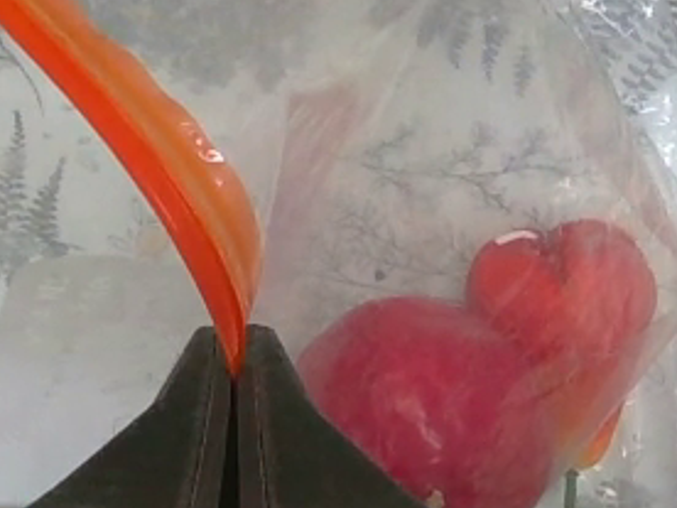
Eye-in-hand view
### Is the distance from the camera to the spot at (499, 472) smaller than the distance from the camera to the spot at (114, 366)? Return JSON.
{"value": true}

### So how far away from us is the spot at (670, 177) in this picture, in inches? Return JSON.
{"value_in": 13.9}

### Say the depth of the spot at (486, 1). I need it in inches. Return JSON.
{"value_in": 14.1}

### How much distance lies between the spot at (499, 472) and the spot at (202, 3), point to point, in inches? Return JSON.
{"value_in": 7.7}

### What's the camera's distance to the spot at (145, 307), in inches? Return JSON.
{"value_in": 14.2}

